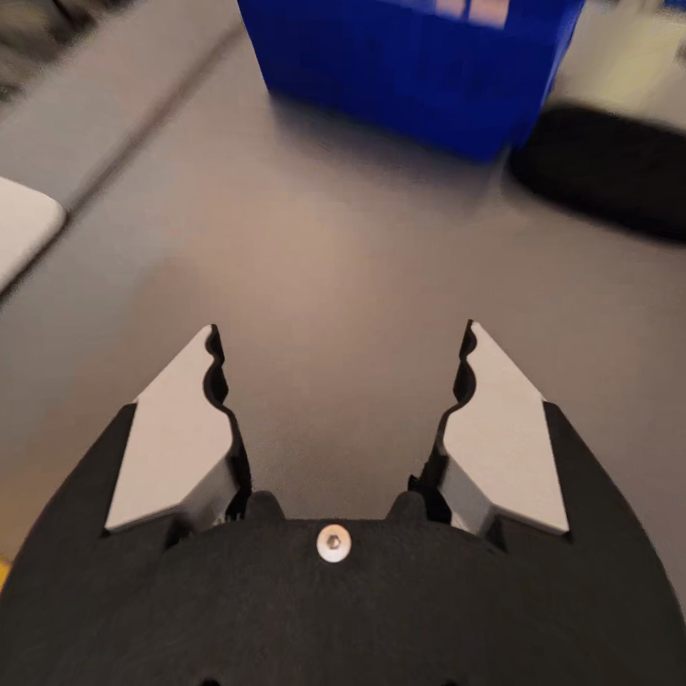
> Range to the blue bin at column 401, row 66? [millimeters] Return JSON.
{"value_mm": 247}
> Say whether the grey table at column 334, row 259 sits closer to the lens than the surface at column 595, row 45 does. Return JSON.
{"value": true}
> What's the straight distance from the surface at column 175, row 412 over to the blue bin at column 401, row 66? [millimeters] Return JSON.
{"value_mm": 321}
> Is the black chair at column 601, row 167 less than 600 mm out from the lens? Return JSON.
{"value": true}
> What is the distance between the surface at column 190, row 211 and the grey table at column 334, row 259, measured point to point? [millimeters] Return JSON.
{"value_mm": 149}
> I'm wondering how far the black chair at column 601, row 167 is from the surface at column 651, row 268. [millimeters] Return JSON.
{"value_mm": 102}
